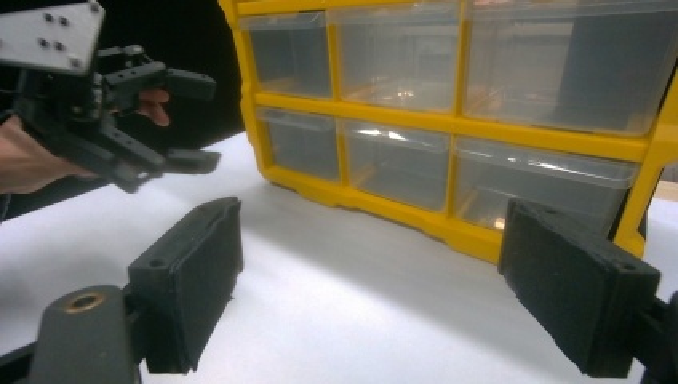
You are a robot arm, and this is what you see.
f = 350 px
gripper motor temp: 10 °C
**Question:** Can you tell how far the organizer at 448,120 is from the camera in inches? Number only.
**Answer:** 10.6

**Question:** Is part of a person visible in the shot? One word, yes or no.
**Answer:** Yes

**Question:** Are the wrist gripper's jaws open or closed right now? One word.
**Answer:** Open

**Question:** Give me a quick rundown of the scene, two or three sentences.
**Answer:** A yellow-framed rack with two rows of clear plastic bins stands on a white tabletop. Two dark gripper fingers reach in from the lower left and lower right. At the upper left, a person's hand is at another dark gripper-like device against a black background.

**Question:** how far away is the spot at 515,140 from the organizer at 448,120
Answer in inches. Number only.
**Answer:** 2.0

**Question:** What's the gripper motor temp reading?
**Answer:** 10 °C

